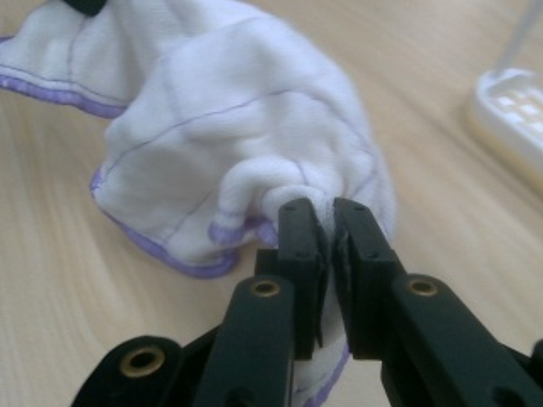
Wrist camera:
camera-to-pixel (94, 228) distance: 20.7 cm
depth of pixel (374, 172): 10.7 cm
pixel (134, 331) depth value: 17.7 cm
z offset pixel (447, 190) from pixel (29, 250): 3.1 cm
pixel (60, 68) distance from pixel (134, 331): 12.8 cm
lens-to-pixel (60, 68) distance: 17.4 cm
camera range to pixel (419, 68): 30.1 cm
